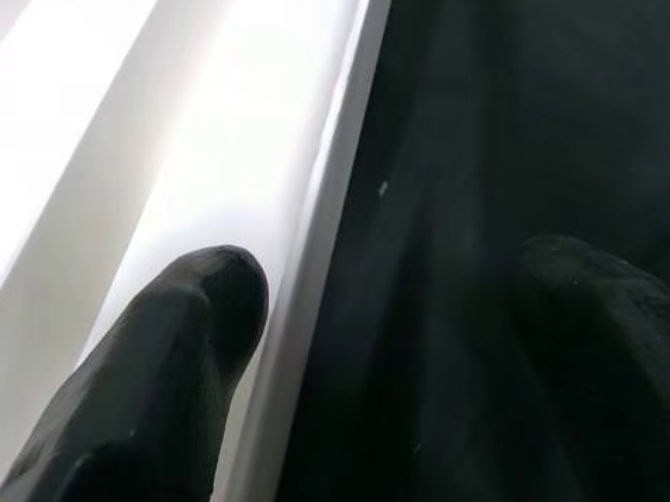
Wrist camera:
Q: What's the distance from my viewpoint to pixel (147,206)? (Unit: meters) Round it. Answer in JSON.
A: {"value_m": 0.14}
Q: I want to know how far pixel (156,189) is from pixel (497,82). (Unit: meters) Round it. Answer in JSON.
A: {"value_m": 0.11}
Q: Could you work out the distance between pixel (147,206) and pixel (587,394)? (Unit: meters) Round it. Answer in JSON.
A: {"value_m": 0.11}
Q: Estimate, in the real 3D scene, the distance from pixel (589,191) to pixel (224,273). (Unit: meters) Round it. Answer in JSON.
A: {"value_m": 0.12}
Q: Pixel (156,189) is how far from the camera? (Unit: meters) Round it. Answer in JSON.
A: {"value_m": 0.14}
Q: Which object, pixel (631,283) or pixel (589,191), has more distance to the camera? Answer in JSON.
A: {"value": "pixel (589,191)"}
Q: How much distance separates the camera from pixel (497,82)? (Unit: meters) Round it. Answer in JSON.
A: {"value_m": 0.18}
Q: Under 0.1 m from the camera, pixel (224,273)? Answer in JSON.
A: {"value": true}
